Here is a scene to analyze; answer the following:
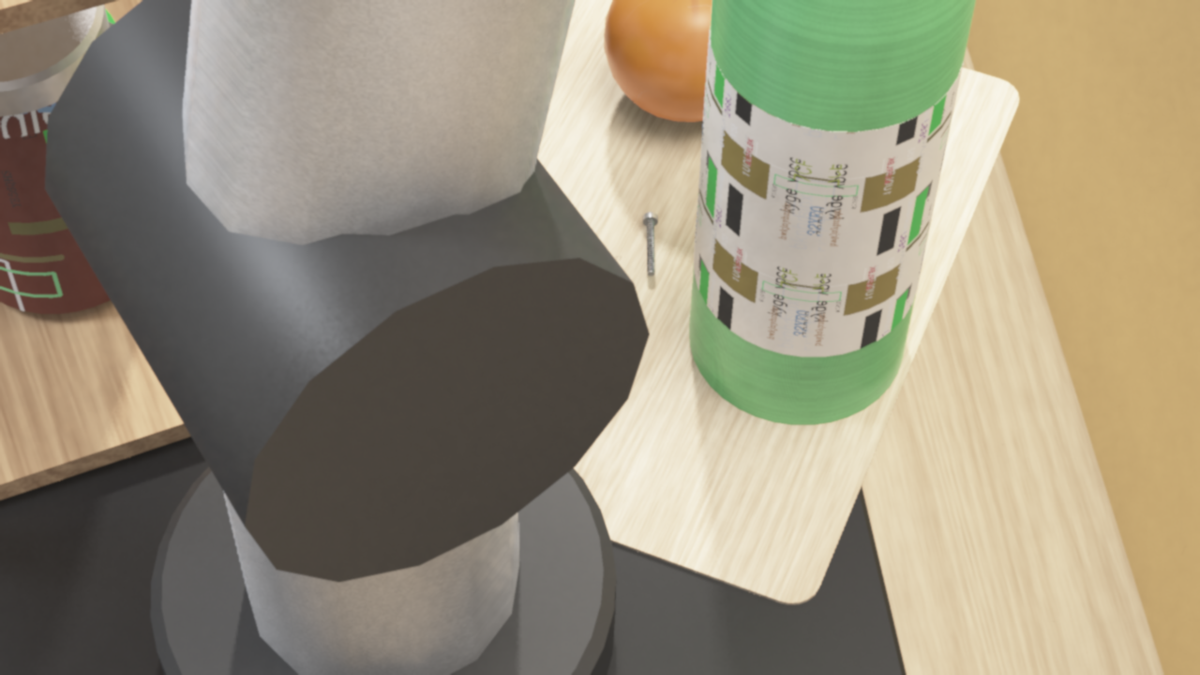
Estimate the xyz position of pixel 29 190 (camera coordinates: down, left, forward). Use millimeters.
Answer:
(-47, 184, 712)

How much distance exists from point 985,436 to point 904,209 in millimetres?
997

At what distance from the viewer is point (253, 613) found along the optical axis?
0.671 meters

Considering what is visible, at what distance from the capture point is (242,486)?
19.81 inches

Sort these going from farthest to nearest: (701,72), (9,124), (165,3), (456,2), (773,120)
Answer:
(701,72) > (9,124) > (773,120) > (165,3) > (456,2)

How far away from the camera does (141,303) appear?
52.9 cm

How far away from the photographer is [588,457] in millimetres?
749

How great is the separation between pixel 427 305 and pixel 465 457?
66 millimetres

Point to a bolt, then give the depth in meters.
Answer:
(651, 223), 0.805 meters

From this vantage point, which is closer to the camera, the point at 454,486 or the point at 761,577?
the point at 454,486

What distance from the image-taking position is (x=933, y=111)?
64.5 cm

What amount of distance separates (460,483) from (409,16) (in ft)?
0.465

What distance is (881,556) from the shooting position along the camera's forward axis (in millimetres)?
1585

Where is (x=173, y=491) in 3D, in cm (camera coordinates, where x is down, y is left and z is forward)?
(5.2, 14.3, 74.0)

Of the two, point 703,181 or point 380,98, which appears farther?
point 703,181

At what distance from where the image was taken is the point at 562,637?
0.668 meters

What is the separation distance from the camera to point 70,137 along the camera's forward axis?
21.44 inches

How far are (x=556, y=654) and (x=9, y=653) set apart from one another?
0.587ft
